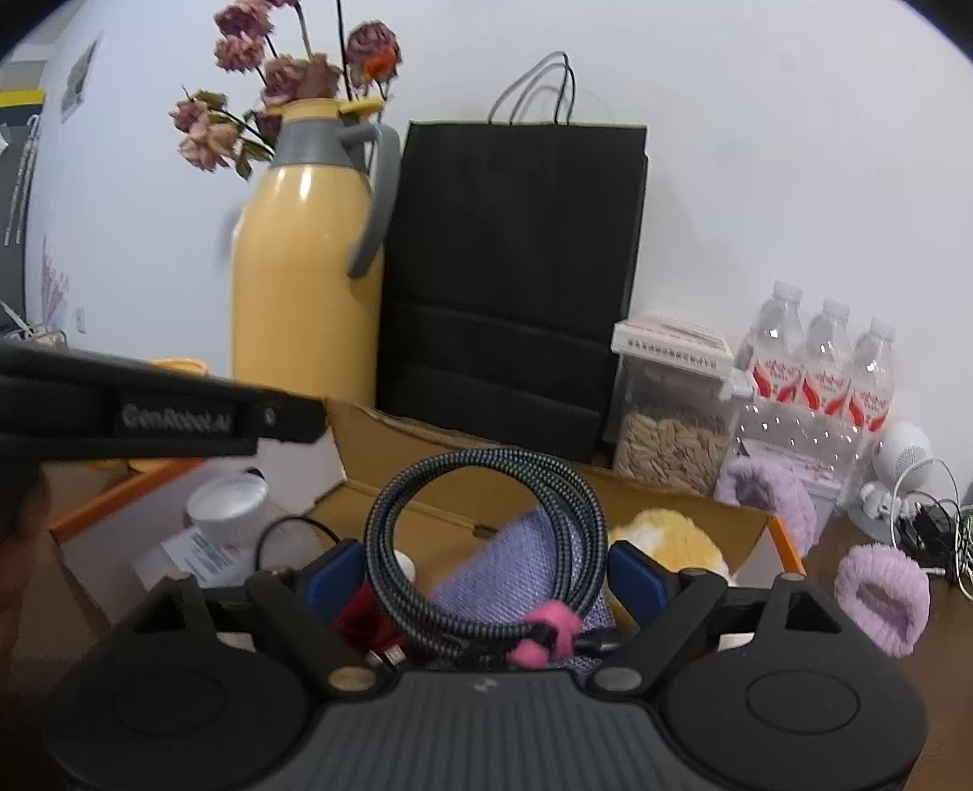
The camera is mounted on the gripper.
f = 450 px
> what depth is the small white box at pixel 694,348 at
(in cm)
~31.0 centimeters
